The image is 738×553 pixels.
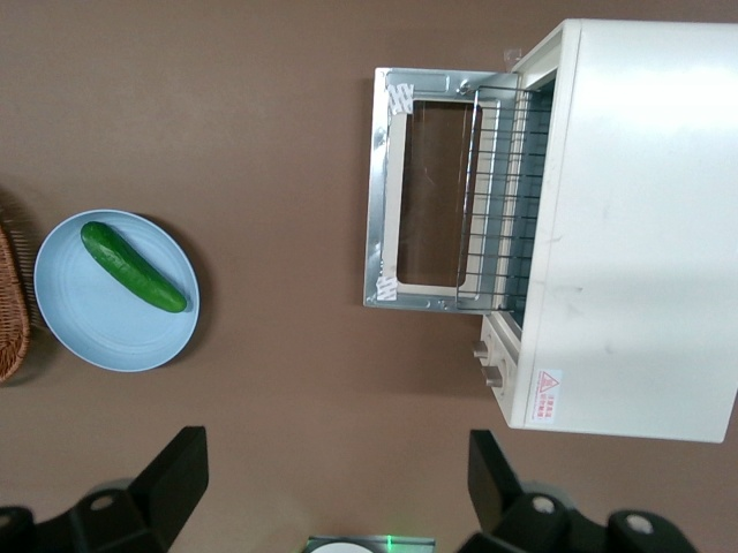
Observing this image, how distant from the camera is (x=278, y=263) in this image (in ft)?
1.976

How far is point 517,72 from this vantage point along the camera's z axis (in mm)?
496

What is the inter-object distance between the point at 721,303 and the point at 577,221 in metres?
0.147

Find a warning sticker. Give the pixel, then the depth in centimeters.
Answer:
[544,394], 40.8 centimeters

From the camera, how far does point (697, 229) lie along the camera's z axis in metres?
0.365

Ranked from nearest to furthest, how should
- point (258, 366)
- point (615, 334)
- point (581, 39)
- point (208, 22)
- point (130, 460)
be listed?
point (581, 39)
point (615, 334)
point (208, 22)
point (258, 366)
point (130, 460)

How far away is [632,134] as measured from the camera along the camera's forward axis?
35.0cm

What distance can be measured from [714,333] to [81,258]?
73.0 cm

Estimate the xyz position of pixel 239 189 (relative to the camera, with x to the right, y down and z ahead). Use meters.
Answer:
(-0.176, -0.115, 0.580)

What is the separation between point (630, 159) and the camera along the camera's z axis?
1.165ft

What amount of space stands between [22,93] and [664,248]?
2.448 feet

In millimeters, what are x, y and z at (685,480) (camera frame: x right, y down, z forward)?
(466, 306, 658)

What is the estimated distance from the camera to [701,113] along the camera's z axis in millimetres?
344

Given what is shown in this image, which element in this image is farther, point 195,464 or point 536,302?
point 536,302

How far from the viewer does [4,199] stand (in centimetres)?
59.1

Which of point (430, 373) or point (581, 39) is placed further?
point (430, 373)

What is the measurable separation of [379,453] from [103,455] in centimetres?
42.7

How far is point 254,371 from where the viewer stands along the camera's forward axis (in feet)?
2.099
